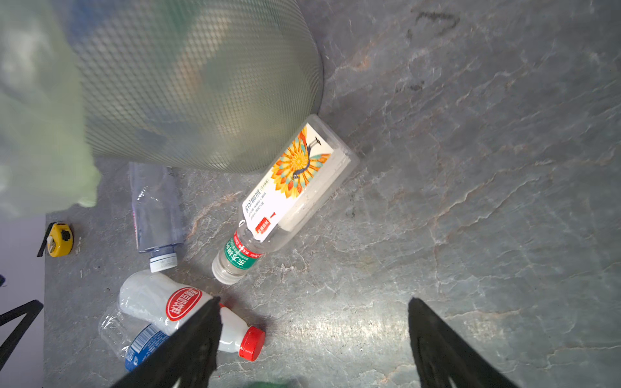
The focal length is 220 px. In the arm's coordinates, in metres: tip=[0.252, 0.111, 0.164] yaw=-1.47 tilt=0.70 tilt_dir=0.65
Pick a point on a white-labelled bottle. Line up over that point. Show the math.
White-labelled bottle: pixel (315, 162)
Going straight down, the gripper lands at: (368, 252)
Offset right in the picture: about -0.033 m
Offset up in the picture: about 0.082 m
Picture right, in the arm's axes = (cos(yaw), sin(yaw)) = (cos(-1.47), sin(-1.47)) = (0.101, -0.995)
Picture up, in the arm's axes = (-sin(yaw), cos(yaw)) = (0.995, 0.101)
Move = offset right * picture right + offset up * picture up = -0.033 * (0.101, -0.995) + 0.082 * (0.995, 0.101) = (0.078, 0.041) m
New position = tip + move = (0.252, 0.111) + (0.078, 0.041) = (0.330, 0.152) m
Length of the move = sqrt(0.078^2 + 0.041^2) = 0.088 m
Lined up before the move (within 0.02 m)? 0.088 >= 0.02, so no
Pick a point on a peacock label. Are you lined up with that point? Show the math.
Peacock label: pixel (275, 196)
Going straight down, the gripper lands at: (368, 252)
Offset right in the picture: about -0.076 m
Offset up in the picture: about 0.055 m
Picture right, in the arm's axes = (cos(yaw), sin(yaw)) = (cos(-1.47), sin(-1.47)) = (0.101, -0.995)
Picture up, in the arm's axes = (-sin(yaw), cos(yaw)) = (0.995, 0.101)
Move = offset right * picture right + offset up * picture up = -0.076 * (0.101, -0.995) + 0.055 * (0.995, 0.101) = (0.047, 0.081) m
New position = tip + move = (0.252, 0.111) + (0.047, 0.081) = (0.299, 0.192) m
Length of the move = sqrt(0.047^2 + 0.081^2) = 0.094 m
Lined up (within 0.02 m)? 0.094 >= 0.02, so no
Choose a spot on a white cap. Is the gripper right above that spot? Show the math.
White cap: pixel (162, 262)
Going straight down, the gripper lands at: (368, 252)
Offset right in the picture: about -0.278 m
Offset up in the picture: about -0.024 m
Picture right, in the arm's axes = (cos(yaw), sin(yaw)) = (cos(-1.47), sin(-1.47)) = (0.101, -0.995)
Picture up, in the arm's axes = (-sin(yaw), cos(yaw)) = (0.995, 0.101)
Move = offset right * picture right + offset up * picture up = -0.278 * (0.101, -0.995) + (-0.024) * (0.995, 0.101) = (-0.052, 0.274) m
New position = tip + move = (0.252, 0.111) + (-0.052, 0.274) = (0.200, 0.385) m
Length of the move = sqrt((-0.052)^2 + 0.274^2) = 0.279 m
Lined up (within 0.02 m)? 0.279 >= 0.02, so no
